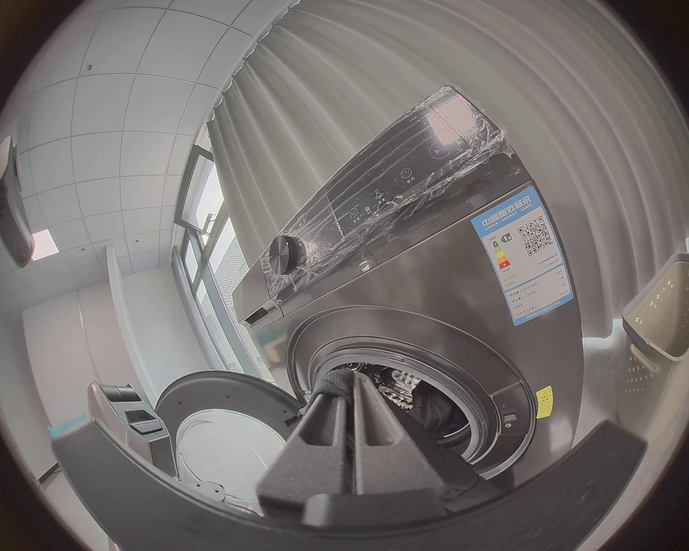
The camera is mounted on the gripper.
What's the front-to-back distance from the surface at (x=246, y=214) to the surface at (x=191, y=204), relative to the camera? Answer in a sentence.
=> The gap is 36.4 in.
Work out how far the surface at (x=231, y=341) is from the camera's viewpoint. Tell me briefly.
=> Depth: 87.7 in.
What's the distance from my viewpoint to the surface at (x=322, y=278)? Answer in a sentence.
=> It's roughly 9.7 in from the lens.
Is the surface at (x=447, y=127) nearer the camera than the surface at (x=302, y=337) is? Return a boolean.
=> True
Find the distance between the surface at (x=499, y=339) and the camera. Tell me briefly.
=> Roughly 5.8 in.
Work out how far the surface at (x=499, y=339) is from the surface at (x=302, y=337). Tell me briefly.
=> About 11.5 in.
